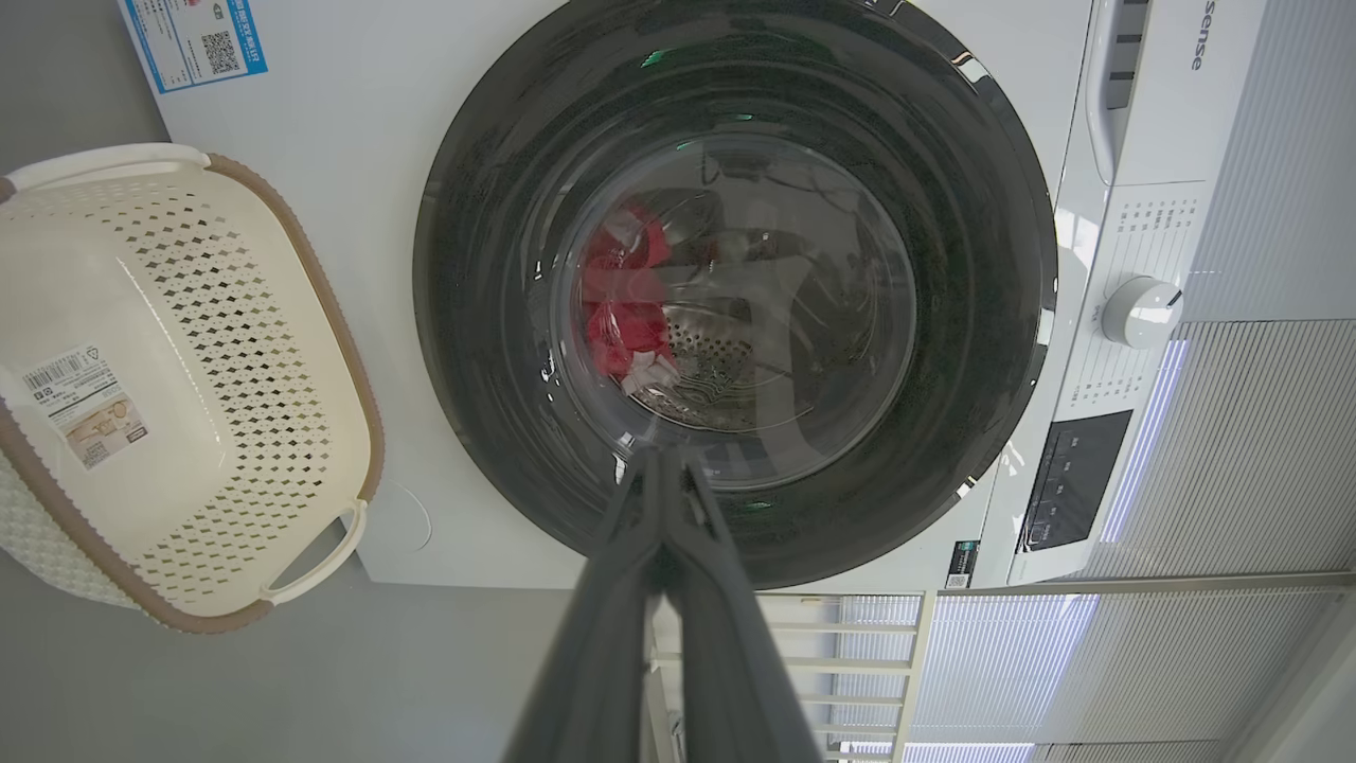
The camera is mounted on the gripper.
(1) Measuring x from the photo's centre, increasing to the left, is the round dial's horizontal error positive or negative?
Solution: negative
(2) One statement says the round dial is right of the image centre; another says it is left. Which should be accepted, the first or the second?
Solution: the first
